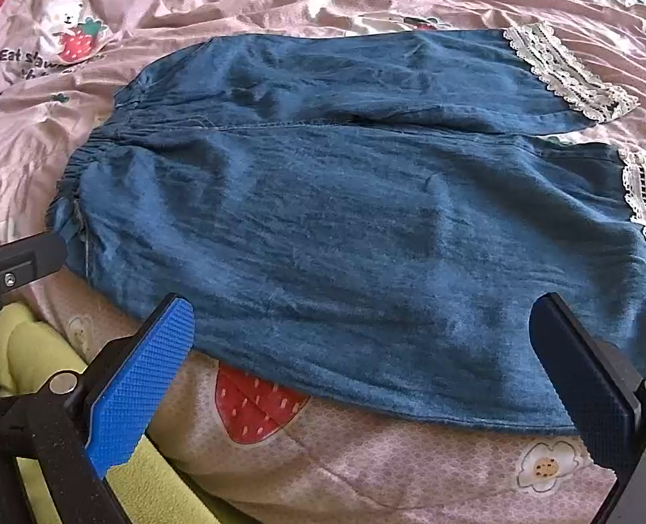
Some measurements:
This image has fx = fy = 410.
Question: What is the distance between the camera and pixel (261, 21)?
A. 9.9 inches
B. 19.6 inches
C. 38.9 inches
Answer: B

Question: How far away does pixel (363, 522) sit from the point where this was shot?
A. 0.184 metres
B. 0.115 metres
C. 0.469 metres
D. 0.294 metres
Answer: A

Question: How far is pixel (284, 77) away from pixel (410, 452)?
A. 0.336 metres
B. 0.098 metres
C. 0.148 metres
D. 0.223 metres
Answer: A

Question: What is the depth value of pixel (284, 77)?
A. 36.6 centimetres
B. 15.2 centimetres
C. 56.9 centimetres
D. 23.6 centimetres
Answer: A

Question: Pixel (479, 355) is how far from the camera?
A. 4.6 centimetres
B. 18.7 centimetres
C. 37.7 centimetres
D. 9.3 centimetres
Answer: B

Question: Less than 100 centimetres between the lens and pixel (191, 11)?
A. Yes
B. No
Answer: A

